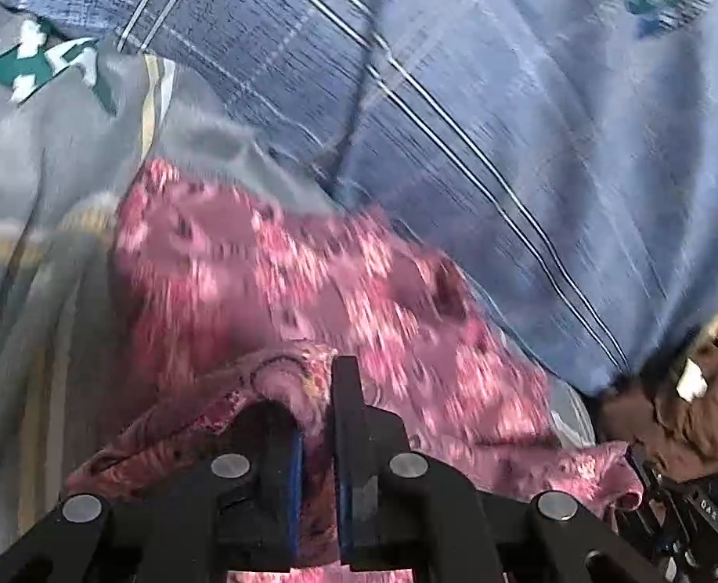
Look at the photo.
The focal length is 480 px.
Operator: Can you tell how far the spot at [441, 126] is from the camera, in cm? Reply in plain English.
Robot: The camera is separated from the spot at [441, 126] by 28.7 cm.
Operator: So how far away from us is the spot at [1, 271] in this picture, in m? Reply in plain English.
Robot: The spot at [1, 271] sits 0.141 m from the camera.
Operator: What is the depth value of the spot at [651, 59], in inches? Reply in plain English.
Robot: In this image, the depth of the spot at [651, 59] is roughly 10.6 in.
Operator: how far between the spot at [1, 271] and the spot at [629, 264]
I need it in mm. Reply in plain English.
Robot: The estimated distance from the spot at [629, 264] to the spot at [1, 271] is 482 mm.
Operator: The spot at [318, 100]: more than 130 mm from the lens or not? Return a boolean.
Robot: True
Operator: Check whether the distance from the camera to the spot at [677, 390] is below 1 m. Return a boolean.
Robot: True
